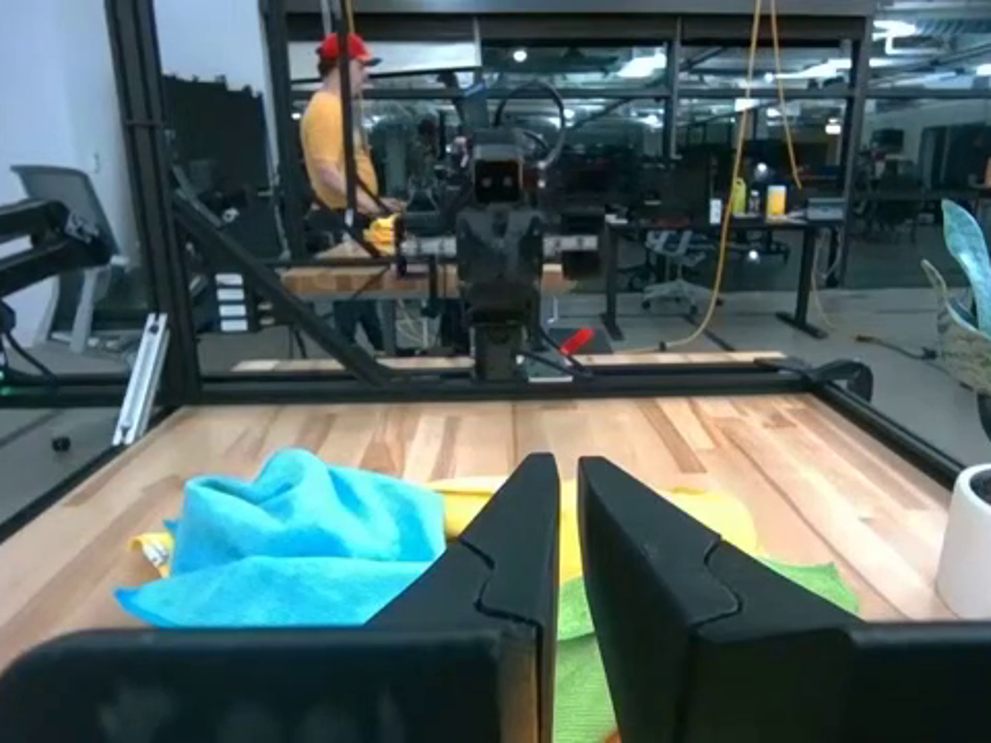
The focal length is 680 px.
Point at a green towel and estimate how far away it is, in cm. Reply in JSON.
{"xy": [585, 708], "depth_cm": 32.0}
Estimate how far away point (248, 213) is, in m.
2.054
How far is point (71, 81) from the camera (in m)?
3.249
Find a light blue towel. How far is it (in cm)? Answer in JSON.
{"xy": [304, 543], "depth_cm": 38.1}
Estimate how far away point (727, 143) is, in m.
4.699
